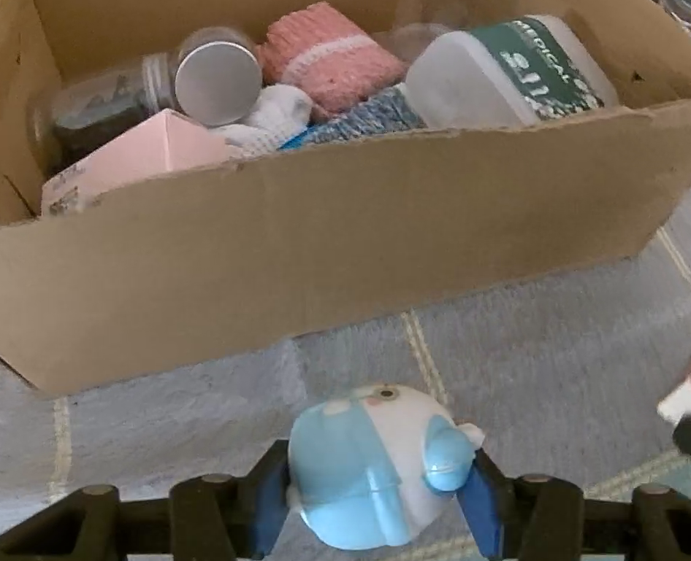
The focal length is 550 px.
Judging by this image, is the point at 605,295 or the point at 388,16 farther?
the point at 388,16

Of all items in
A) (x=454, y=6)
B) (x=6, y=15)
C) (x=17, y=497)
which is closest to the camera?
(x=17, y=497)

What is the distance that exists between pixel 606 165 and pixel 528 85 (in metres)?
0.04

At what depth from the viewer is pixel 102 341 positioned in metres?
0.17

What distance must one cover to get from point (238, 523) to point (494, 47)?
0.17 m

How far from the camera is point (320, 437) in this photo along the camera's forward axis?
0.12 metres

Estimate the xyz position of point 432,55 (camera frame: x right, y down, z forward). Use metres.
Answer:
(0.031, -0.084, 0.189)

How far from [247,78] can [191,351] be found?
118 millimetres

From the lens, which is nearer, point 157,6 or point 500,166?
point 500,166

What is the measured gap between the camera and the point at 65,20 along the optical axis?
0.26m

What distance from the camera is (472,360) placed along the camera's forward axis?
208 mm

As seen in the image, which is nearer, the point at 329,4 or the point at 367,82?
the point at 367,82

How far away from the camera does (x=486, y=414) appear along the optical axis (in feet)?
0.64

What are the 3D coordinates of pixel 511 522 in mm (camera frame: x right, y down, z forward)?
(32, 47, 95)

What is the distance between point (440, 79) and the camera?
0.19 meters

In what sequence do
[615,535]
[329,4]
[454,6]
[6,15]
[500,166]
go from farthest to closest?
[329,4], [454,6], [6,15], [500,166], [615,535]

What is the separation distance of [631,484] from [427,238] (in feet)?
0.41

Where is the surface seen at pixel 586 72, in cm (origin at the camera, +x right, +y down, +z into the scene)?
(10.2, -9.2, 20.7)

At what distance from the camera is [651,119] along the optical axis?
14.5 cm

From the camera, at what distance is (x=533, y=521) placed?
0.08 m

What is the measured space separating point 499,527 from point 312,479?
4.4 centimetres

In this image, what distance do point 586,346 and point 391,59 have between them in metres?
0.18

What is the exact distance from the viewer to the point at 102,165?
0.629 feet
